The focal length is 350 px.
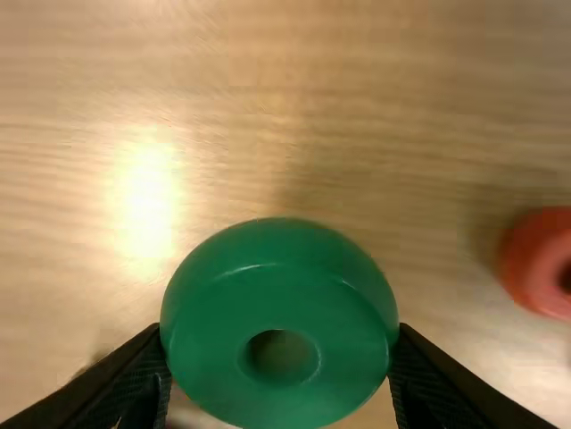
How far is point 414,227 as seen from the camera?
0.464 feet

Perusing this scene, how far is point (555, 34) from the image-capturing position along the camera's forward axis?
118 mm

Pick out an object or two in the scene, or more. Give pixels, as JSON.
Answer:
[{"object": "round dark green plastic ring", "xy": [281, 299]}]

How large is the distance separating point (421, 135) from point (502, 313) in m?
0.089

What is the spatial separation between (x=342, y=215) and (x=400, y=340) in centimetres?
6.4

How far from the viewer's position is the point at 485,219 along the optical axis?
0.139 meters

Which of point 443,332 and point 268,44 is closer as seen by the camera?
point 268,44

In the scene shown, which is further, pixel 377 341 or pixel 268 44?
pixel 268 44

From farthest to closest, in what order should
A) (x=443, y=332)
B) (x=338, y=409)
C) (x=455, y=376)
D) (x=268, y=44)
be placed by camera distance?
(x=443, y=332) → (x=268, y=44) → (x=338, y=409) → (x=455, y=376)

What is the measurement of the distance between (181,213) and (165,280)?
1.30 inches

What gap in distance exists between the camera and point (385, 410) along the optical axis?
17.1 centimetres

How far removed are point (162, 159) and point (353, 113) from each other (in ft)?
0.250

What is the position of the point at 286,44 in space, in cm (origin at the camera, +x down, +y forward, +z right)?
(-6.1, 12.3, 0.3)

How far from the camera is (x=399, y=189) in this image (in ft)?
0.450

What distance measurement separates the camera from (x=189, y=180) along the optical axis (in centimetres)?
14.0

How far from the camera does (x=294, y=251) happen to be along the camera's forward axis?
75 mm

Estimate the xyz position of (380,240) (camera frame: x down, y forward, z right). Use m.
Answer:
(0.010, 0.144, 0.042)

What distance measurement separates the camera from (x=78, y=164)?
14.0cm
